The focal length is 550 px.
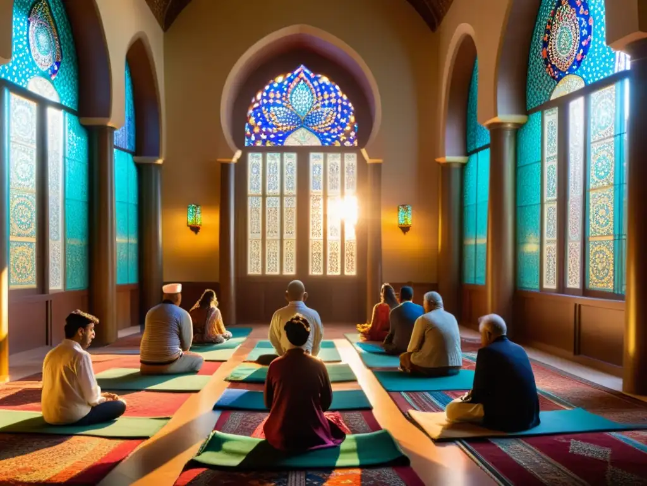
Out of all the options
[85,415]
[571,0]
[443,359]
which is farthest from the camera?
[571,0]

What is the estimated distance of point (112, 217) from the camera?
291 inches

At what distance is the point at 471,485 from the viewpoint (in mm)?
2857

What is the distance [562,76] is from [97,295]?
254 inches

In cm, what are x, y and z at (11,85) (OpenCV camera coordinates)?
(-340, -172, 595)

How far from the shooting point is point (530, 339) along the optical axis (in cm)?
696

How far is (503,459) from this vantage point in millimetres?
3152

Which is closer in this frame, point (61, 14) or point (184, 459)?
point (184, 459)

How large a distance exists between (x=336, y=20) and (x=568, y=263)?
5667 millimetres

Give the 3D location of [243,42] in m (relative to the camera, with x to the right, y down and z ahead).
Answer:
(-1.36, -3.40, 9.28)

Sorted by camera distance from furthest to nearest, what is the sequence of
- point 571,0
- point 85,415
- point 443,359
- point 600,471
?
point 571,0 → point 443,359 → point 85,415 → point 600,471

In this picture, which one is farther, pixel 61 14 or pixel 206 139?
pixel 206 139

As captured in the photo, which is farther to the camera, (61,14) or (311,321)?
(61,14)

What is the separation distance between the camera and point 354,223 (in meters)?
9.72

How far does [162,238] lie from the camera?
949 cm

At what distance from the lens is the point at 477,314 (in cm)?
855

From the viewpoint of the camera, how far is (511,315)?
706cm

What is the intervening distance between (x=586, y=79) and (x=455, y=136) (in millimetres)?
3212

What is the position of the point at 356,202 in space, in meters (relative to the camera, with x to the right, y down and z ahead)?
(0.59, -0.73, 9.74)

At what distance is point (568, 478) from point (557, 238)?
4021mm

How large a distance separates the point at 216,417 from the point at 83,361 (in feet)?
3.42

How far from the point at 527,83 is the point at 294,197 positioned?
170 inches

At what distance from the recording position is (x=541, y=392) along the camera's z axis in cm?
469
